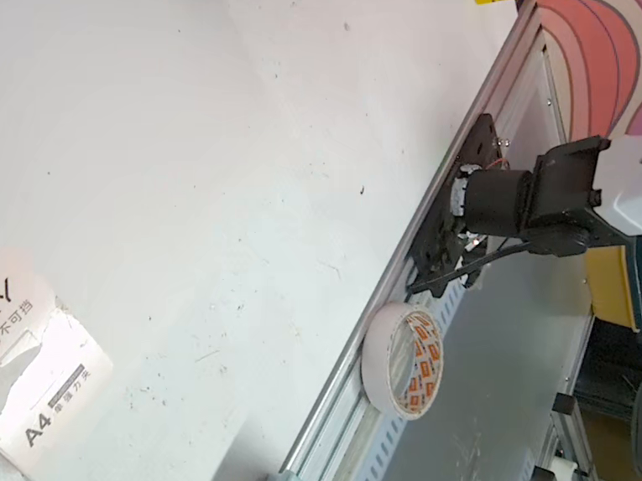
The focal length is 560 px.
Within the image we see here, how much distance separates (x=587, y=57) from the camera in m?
0.788

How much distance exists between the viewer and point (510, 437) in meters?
0.795

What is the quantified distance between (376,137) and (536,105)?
1.259ft

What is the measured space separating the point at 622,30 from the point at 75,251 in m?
0.720

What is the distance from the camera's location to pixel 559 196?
0.516 meters

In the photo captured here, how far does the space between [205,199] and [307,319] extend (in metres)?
0.136

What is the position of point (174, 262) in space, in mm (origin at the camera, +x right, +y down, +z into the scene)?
(-87, 12, 320)

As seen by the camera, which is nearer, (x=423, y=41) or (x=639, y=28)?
(x=423, y=41)

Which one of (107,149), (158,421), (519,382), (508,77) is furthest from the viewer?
(519,382)

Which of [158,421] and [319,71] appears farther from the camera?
[319,71]

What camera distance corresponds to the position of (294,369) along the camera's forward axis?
42.3 cm

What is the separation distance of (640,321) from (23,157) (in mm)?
1037

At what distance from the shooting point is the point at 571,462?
100.6 centimetres

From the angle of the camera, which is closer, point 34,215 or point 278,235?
point 34,215

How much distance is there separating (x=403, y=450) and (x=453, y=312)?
0.471 ft

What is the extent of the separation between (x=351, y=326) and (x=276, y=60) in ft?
0.703

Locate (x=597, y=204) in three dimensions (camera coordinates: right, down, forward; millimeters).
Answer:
(212, -29, 489)

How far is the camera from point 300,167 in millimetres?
406

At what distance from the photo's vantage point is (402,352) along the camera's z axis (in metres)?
0.514

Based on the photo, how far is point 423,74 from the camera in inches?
21.28

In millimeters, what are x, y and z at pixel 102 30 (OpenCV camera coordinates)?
(-111, -100, 266)

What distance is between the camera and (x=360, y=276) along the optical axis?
1.582 feet

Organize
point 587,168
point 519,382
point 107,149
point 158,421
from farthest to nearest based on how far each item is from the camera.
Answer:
point 519,382
point 587,168
point 158,421
point 107,149
